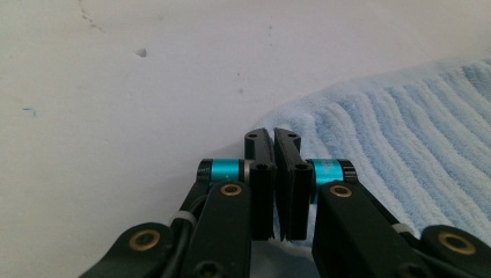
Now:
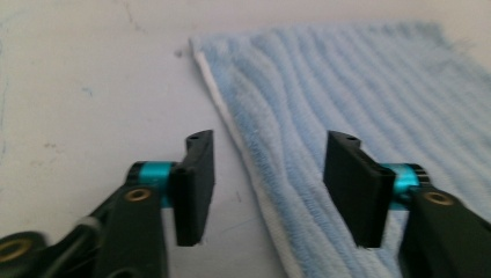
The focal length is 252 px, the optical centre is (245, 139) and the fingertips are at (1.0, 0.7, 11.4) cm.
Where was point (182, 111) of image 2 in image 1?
[147, 124]
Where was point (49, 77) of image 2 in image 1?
out of view
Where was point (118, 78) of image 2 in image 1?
[69, 90]
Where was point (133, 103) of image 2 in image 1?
[87, 120]
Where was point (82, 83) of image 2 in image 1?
[24, 102]
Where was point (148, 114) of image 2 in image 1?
[106, 132]
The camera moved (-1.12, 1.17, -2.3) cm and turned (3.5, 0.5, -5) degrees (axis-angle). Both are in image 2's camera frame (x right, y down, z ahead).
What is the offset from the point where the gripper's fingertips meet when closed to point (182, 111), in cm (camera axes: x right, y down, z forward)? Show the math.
Same point in image 1: (147, 124)
Lens distortion: small
Without the rotation = (147, 124) rotated by (-3.5, -0.5, 5) degrees = (146, 131)
Parallax in x = 146 − 182 = -36 px
Pixels from centre = 146 − 245 = -99 px
Depth = (focal length × move right − pixels from centre × move ahead) / parallax = (252 × (-1.12) − (-99) × (-2.3)) / (-36) = (-282.24 − 227.7) / (-36) = -509.94 / (-36) = 14.2 cm
Right of the camera = (x − centre x) × depth / focal length = (182 − 245) × 14.2 / 252 = -3.5 cm
Down from the camera = (y − centre y) × depth / focal length = (111 − 139) × 14.2 / 252 = -1.6 cm
From the fingertips = (right, down, depth) − fingertips = (-3.5, -1.6, 14.2) − (1.0, 0.7, 11.4) = (-4.5, -2.3, 2.8) cm
Is that point where the fingertips would close? no
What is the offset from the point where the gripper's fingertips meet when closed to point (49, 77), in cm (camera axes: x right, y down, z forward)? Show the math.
Same point in image 1: out of view, so can't triangulate
Depth ≈ 13.5 cm
Right of the camera = (x − centre x) × depth / focal length = (49 − 245) × 13.5 / 252 = -10.5 cm
Down from the camera = (y − centre y) × depth / focal length = (77 − 139) × 13.5 / 252 = -3.3 cm
From the fingertips = (right, down, depth) − fingertips = (-10.5, -3.3, 13.5) − (1.0, 0.7, 11.4) = (-11.5, -4.0, 2.1) cm
Is that point where the fingertips would close? no
